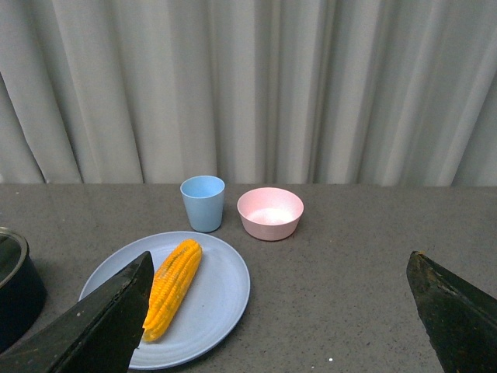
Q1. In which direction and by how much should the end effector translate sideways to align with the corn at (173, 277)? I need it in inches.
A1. left: 4.2 inches

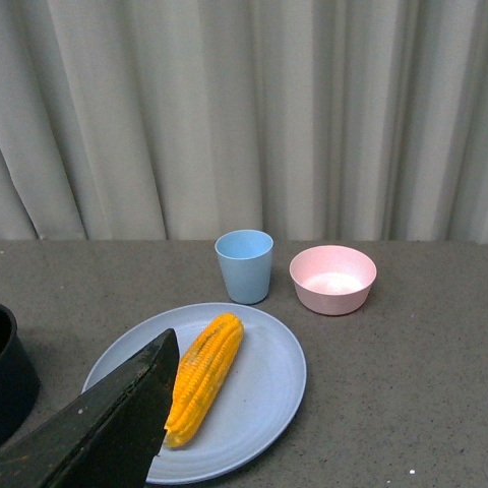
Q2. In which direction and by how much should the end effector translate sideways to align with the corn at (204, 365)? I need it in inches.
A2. left: 4.2 inches

